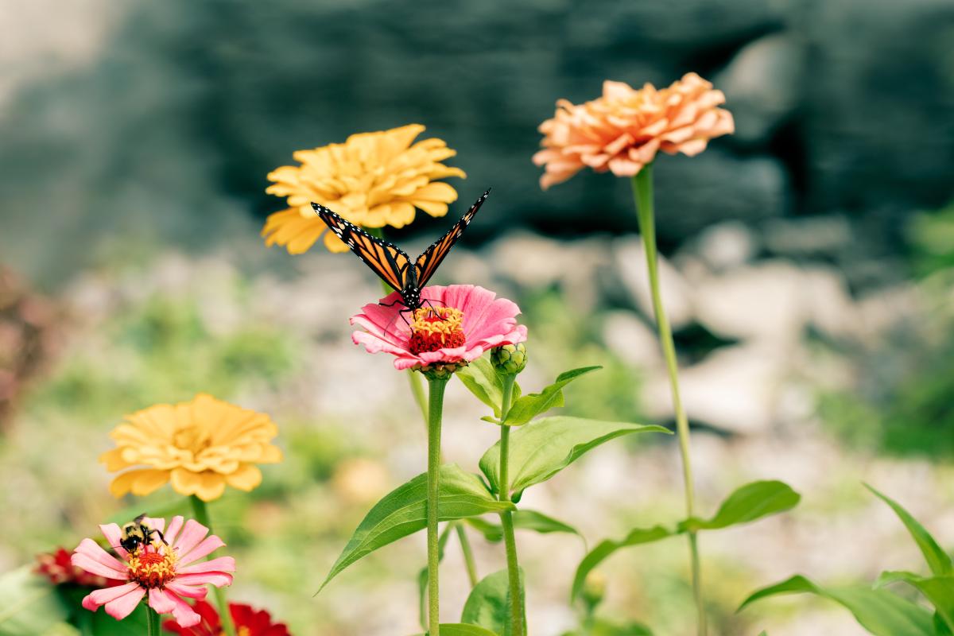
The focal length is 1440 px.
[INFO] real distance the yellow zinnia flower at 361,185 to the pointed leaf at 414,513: 18 cm
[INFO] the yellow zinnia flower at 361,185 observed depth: 66 cm
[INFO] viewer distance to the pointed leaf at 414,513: 55 cm
